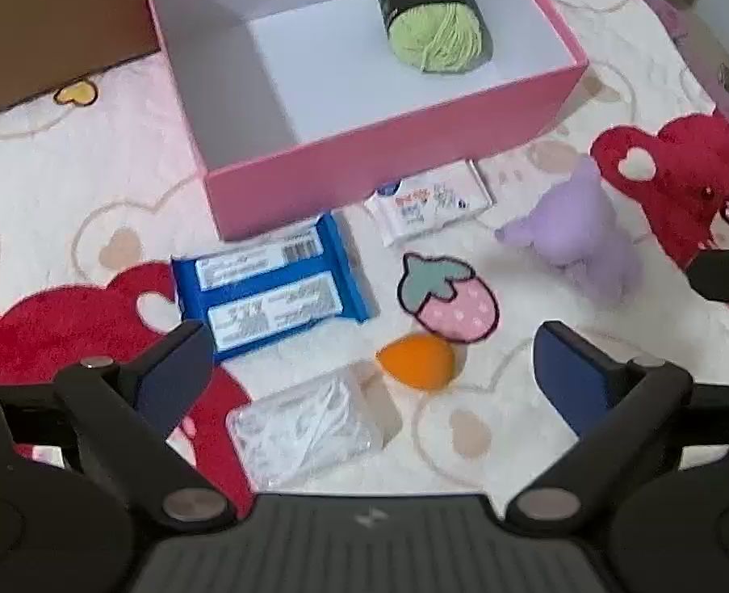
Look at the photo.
Is the surface at (317,402) farther from the camera than the surface at (278,582), or is it the other way around? -> The surface at (317,402).
Guess how far the surface at (274,479) is from the lens. -> 374 mm.
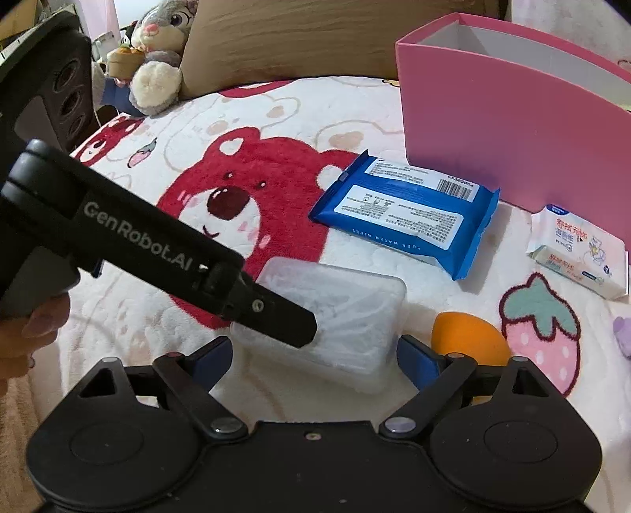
Is the surface at (483,248) farther from the camera than the surface at (129,325), or is it the other way around? -> The surface at (129,325).
Guess how far the surface at (474,279) is from the lens. -> 167 mm.
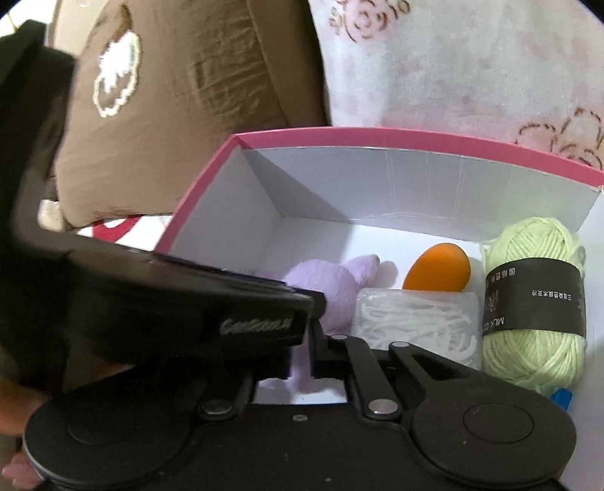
Is the surface at (283,99) farther from the camera than the surface at (453,135), or is it the other way around? -> The surface at (283,99).
Guess how far the surface at (191,386) is from the lens. -> 64 mm.
